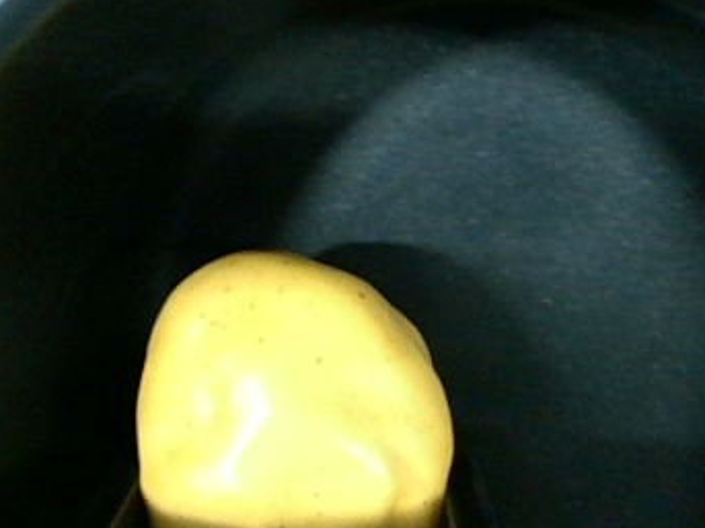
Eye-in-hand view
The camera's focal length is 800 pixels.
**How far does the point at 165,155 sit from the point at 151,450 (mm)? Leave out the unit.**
63

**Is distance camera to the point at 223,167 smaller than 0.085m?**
no

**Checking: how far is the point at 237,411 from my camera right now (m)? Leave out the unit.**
0.128

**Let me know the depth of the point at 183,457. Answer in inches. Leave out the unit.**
5.1

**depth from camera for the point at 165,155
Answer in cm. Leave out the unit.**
16.5

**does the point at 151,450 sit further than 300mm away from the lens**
no

